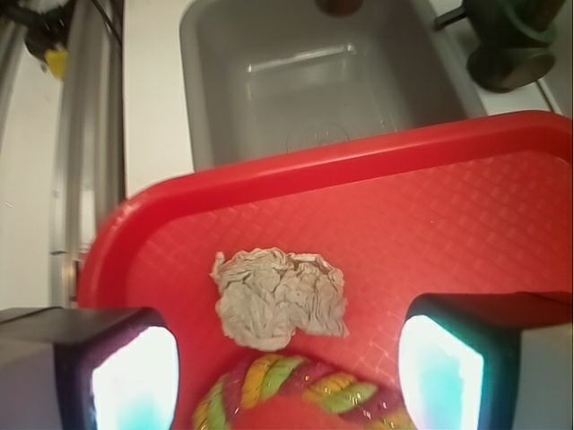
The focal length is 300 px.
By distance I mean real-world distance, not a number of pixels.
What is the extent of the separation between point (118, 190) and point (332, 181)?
132 mm

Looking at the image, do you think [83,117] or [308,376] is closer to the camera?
[308,376]

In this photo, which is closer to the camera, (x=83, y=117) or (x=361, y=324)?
(x=361, y=324)

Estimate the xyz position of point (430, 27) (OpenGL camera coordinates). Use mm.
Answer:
(113, 138, -199)

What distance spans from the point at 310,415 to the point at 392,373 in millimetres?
44

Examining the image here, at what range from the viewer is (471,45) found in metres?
0.190

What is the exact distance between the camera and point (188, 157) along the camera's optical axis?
188mm

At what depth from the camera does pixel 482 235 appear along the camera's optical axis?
15.2cm

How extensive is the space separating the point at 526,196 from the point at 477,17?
0.116 m

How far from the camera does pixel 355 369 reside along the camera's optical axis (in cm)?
13.9

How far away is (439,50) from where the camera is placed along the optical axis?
195mm

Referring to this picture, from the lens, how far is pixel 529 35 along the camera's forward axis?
147 millimetres

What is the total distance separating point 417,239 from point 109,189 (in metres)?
0.182

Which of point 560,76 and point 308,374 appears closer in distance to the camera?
point 308,374

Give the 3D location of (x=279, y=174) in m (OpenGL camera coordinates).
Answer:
(0.004, 0.024, -0.159)

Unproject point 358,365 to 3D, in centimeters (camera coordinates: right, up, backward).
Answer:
(4.1, -7.0, -14.0)

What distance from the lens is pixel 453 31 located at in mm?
198

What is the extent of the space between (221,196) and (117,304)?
79 millimetres

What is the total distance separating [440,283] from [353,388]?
6.8cm

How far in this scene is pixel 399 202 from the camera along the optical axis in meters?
0.160

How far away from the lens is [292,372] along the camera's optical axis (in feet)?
0.424
